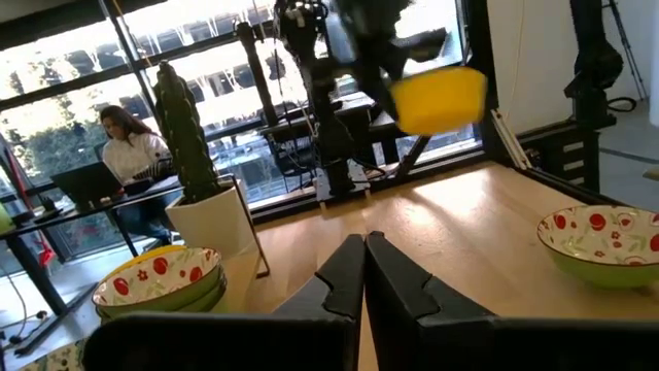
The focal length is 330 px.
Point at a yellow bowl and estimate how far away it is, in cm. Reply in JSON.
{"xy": [438, 99], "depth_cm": 40.4}
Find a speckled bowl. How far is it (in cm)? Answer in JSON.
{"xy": [604, 244], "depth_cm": 37.7}
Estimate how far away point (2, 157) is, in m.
3.107
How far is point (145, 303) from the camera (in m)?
0.289
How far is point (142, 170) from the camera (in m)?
2.253
